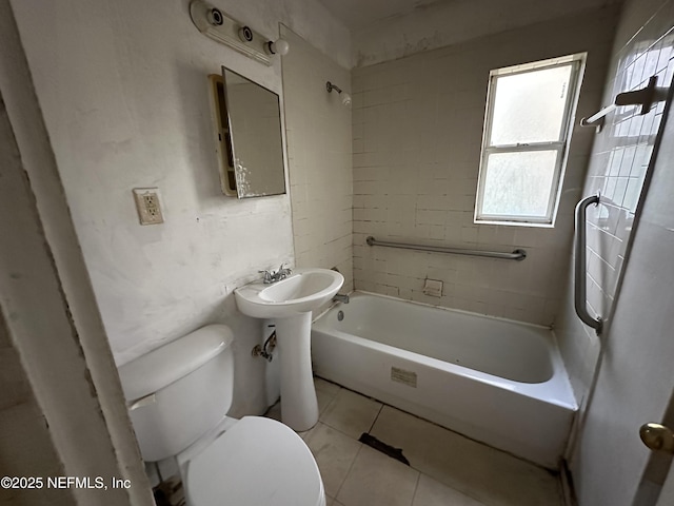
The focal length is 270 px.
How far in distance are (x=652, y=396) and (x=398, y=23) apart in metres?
2.19

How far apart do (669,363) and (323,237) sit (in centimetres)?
160

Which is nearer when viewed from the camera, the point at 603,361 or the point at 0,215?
the point at 0,215

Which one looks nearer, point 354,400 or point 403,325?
point 354,400

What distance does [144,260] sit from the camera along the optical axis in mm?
953

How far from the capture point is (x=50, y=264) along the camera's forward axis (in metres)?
0.24

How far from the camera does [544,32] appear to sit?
1.44 m

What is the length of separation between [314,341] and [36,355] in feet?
5.44

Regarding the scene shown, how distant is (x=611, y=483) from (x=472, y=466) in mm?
608

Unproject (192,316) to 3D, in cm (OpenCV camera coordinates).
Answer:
(-61, 27, 112)

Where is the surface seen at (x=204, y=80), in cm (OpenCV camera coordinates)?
(-54, -70, 108)

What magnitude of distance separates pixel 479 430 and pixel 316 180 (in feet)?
5.60

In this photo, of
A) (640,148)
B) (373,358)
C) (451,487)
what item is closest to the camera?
(640,148)

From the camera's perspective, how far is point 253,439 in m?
0.95

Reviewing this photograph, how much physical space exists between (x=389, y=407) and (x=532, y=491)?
717 mm

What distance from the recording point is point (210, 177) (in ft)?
3.74

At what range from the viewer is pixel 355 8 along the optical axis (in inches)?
65.2

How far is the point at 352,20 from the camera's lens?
5.82ft

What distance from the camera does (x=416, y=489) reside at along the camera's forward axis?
1.20 meters

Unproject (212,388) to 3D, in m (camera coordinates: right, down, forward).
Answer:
(-0.48, 0.52, 1.01)

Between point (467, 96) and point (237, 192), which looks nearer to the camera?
point (237, 192)

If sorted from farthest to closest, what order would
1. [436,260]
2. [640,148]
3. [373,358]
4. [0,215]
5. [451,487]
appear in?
[436,260], [373,358], [451,487], [640,148], [0,215]

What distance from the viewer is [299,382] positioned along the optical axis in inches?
56.5
